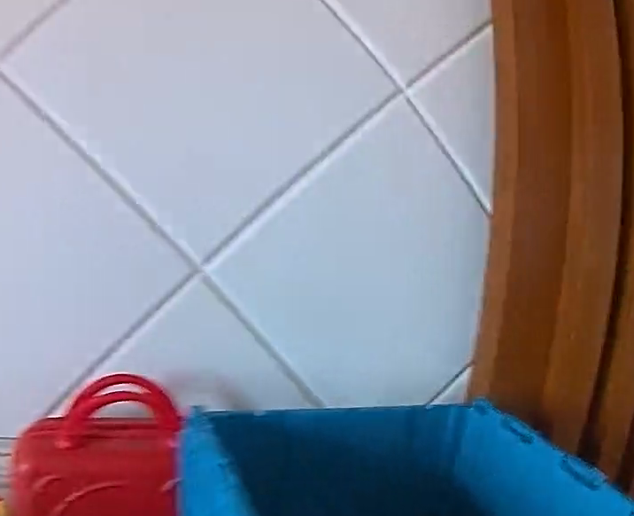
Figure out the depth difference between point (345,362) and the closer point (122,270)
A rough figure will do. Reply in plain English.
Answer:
Around 11 cm deeper.
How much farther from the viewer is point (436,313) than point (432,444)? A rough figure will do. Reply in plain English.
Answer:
Point (436,313) is farther by 19 cm.
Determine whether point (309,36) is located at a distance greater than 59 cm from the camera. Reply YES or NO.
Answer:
YES.
